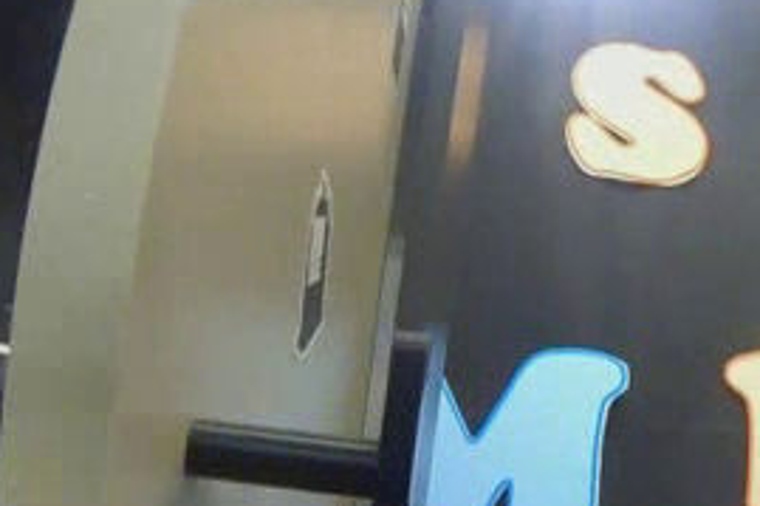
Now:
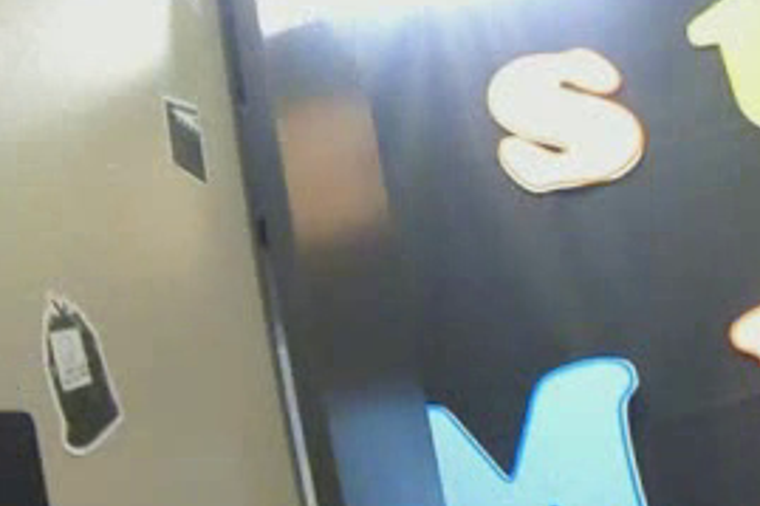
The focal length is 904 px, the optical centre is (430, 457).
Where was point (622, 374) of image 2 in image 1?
[614, 373]
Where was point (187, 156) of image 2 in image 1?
[396, 58]
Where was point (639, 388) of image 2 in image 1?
[626, 392]
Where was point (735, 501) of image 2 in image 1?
out of view
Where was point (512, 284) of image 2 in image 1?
[538, 253]
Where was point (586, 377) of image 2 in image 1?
[579, 365]
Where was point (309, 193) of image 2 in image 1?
[457, 121]
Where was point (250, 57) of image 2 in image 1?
out of view
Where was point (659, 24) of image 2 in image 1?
out of view
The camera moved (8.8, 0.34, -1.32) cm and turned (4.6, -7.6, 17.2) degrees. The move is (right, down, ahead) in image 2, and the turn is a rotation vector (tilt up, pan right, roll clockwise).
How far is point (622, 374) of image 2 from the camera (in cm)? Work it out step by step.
Same point in image 1: (614, 373)
Lens distortion: too large to triangulate
Depth ≈ 93.2 cm
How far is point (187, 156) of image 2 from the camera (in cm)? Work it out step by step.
Same point in image 1: (396, 58)
Lens distortion: too large to triangulate
Depth ≈ 37.6 cm
